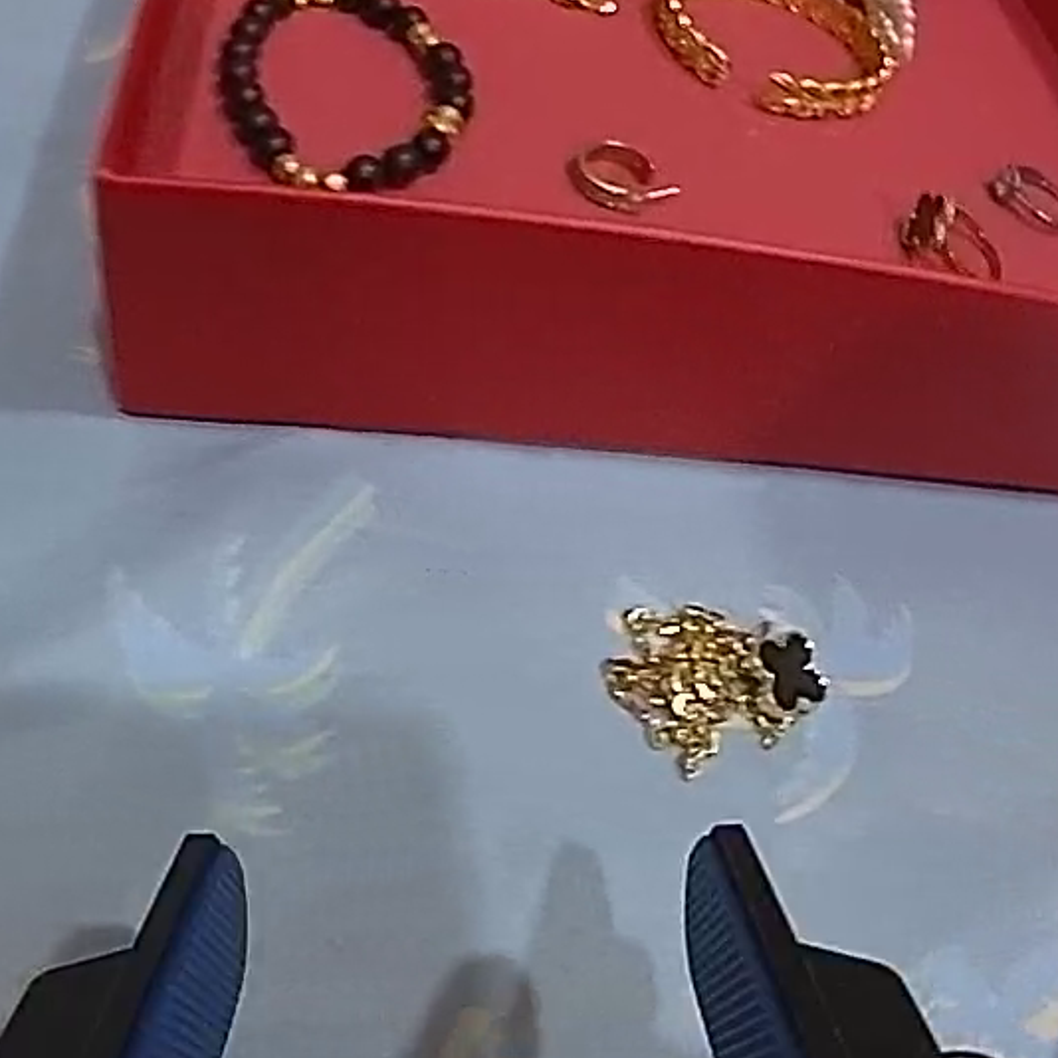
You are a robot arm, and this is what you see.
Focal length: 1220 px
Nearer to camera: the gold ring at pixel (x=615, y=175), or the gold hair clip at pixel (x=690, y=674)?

the gold hair clip

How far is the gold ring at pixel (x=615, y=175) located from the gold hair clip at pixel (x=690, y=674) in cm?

11.2 cm

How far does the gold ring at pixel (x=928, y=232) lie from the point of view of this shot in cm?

24.2 cm

